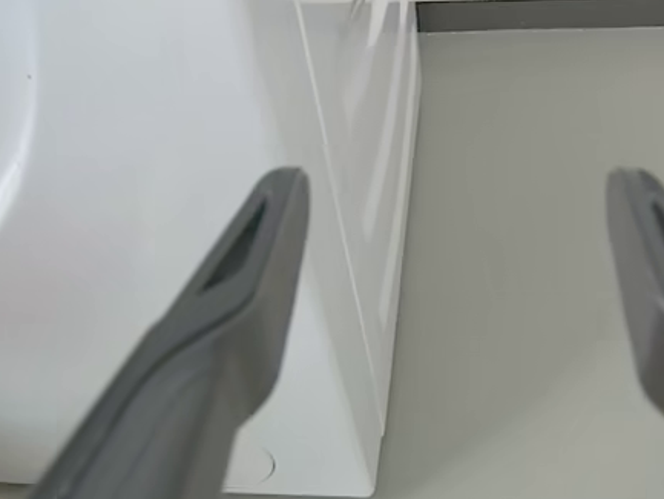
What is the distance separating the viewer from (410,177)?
2.429ft

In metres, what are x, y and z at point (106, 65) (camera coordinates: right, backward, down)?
(-0.078, -0.272, -0.065)

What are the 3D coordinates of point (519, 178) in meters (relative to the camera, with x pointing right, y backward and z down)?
(0.185, -0.739, -0.071)

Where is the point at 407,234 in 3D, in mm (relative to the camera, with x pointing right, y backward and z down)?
(70, -719, -16)

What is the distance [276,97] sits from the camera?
28.3cm

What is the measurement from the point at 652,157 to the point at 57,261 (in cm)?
57.7

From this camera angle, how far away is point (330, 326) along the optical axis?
0.39 m

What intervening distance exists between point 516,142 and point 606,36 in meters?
0.22

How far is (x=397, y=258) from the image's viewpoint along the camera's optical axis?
26.16 inches

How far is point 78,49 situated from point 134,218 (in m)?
0.09

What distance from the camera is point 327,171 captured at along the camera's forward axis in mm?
369

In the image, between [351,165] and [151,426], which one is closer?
[151,426]

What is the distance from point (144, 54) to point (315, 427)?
0.27 meters

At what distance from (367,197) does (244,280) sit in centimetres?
39.6

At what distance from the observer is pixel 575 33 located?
88.1 centimetres

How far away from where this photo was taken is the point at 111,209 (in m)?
0.33

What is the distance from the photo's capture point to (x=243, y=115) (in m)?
0.28

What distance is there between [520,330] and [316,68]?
363 mm

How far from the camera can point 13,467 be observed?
55.2 centimetres
